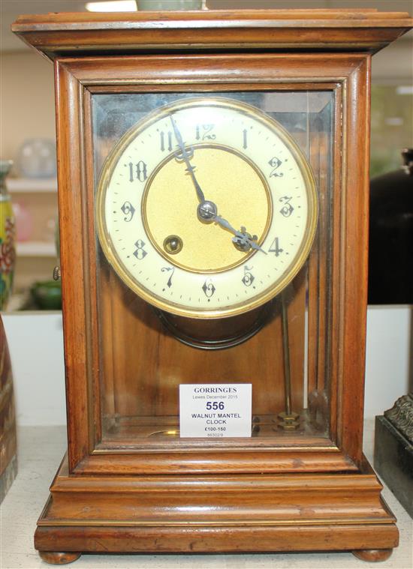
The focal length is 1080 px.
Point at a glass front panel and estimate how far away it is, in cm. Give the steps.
Position in the image: (215, 260)
Endpoints: (215, 95), (215, 443)
Apparent size = 443 - 95 = 348 px
Actual size ≈ 21.2 cm
Depth = focal length × actual size / apparent size = 1080 × 21.2 / 348 = 65.8 cm
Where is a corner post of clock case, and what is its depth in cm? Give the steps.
Position in the image: (354, 255)
Endpoints: (354, 459), (363, 54)
Apparent size = √((363 - 354)² + (459 - 54)²) = 405 px
Actual size ≈ 24.2 cm
Depth = focal length × actual size / apparent size = 1080 × 24.2 / 405 = 64.5 cm
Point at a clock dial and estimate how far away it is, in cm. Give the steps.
Position in the image: (206, 208)
Endpoints: (119, 276), (292, 141)
Apparent size = √((292 - 119)² + (276 - 141)²) = 219 px
Actual size ≈ 13.3 cm
Depth = focal length × actual size / apparent size = 1080 × 13.3 / 219 = 65.6 cm
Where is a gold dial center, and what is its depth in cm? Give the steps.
Position in the image: (216, 188)
Endpoints: (149, 236), (263, 178)
Apparent size = √((263 - 149)² + (236 - 178)²) = 128 px
Actual size ≈ 7.8 cm
Depth = focal length × actual size / apparent size = 1080 × 7.8 / 128 = 65.8 cm
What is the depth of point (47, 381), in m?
0.87
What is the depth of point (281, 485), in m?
0.65
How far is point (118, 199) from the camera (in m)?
0.65
